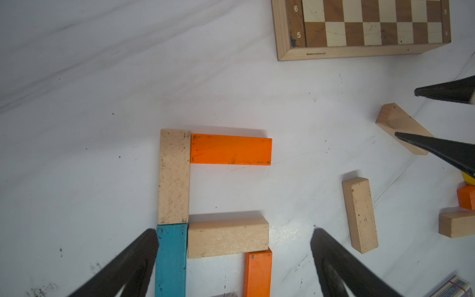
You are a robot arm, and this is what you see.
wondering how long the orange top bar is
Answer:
8.8 centimeters.
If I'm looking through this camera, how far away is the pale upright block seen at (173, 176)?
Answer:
16.7 centimeters.
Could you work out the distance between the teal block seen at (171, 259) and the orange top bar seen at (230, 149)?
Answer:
12.0 centimeters.
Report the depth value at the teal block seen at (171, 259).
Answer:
16.7 centimeters.
